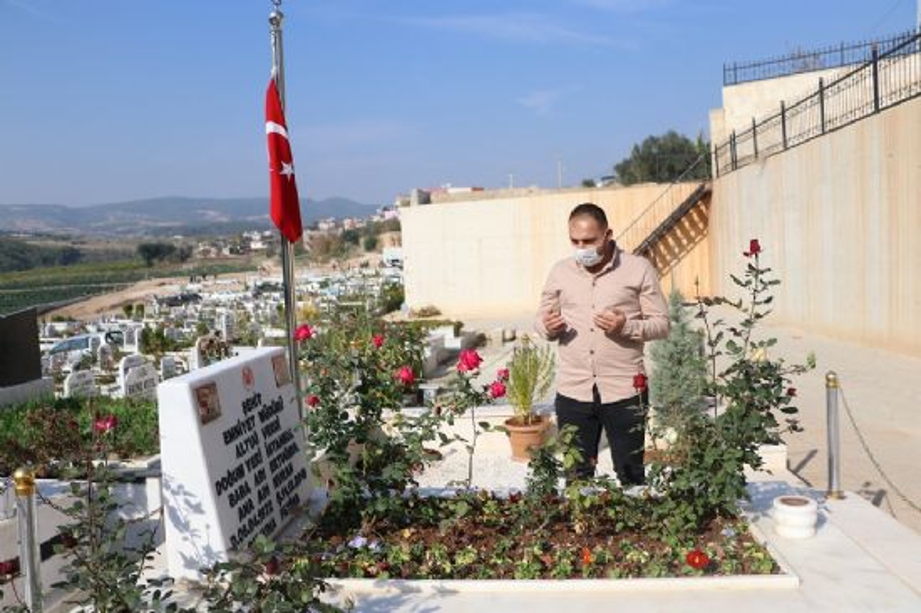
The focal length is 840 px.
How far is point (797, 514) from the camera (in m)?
3.445
